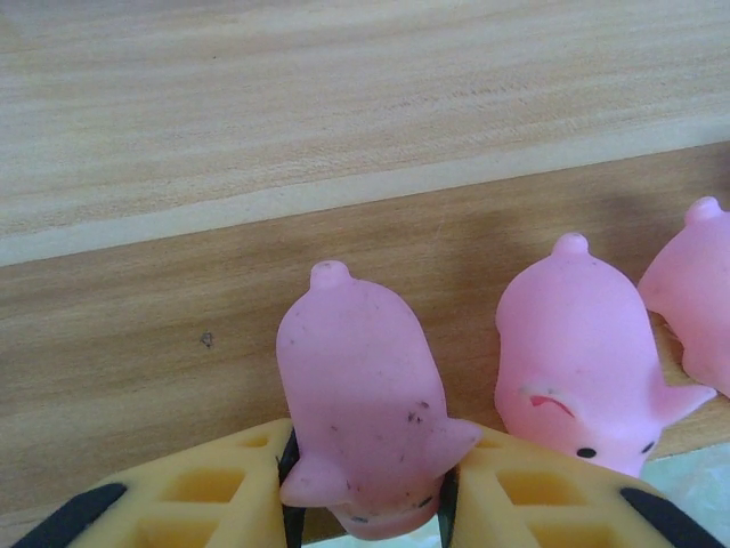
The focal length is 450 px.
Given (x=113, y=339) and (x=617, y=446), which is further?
(x=113, y=339)

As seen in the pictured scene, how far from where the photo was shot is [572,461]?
0.071m

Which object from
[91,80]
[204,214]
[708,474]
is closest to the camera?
[204,214]

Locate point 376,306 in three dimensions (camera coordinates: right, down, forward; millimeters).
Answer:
(2, 6, 84)

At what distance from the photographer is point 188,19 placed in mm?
157

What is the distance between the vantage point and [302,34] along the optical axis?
0.504 ft

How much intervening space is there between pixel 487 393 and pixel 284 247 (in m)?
0.062

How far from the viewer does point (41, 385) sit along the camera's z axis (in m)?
0.104

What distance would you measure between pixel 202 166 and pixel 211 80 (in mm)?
35

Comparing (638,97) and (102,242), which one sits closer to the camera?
(102,242)

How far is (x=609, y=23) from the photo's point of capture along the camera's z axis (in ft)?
0.515

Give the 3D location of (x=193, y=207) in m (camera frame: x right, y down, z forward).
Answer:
(-0.048, -0.018, 0.124)

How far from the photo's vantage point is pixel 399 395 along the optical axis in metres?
0.076

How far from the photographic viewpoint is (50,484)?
9.5 centimetres

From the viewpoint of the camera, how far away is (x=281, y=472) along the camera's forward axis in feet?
0.245

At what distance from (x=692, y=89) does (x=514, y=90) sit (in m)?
0.058

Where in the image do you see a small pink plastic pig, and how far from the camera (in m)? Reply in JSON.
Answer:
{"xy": [359, 400], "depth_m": 0.076}

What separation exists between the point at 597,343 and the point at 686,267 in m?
0.033
